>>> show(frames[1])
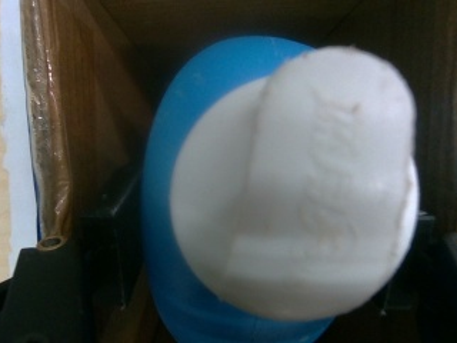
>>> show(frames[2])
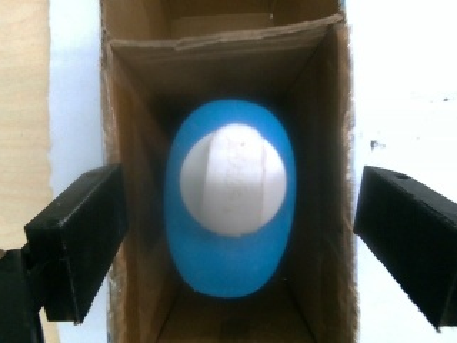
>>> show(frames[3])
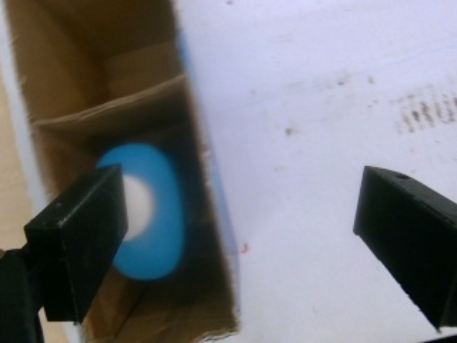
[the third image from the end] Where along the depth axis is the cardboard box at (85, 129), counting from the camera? About 8.3 cm.
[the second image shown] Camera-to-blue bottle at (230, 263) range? About 11.7 cm.
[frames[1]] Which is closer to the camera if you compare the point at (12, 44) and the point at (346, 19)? The point at (346, 19).
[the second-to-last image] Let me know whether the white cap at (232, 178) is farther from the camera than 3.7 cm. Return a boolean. True
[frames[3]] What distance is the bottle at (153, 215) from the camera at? About 16.6 cm.
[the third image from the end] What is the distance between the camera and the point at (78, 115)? About 7.9 cm.
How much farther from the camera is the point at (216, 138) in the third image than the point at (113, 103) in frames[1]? 24.1 cm.
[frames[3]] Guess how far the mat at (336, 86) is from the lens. About 33.9 cm.
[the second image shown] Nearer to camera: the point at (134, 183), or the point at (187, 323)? The point at (134, 183).
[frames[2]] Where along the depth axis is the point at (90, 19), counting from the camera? About 29.8 cm.
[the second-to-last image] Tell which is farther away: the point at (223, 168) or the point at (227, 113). The point at (227, 113).
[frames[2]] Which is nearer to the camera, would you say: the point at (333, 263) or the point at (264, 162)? The point at (264, 162).
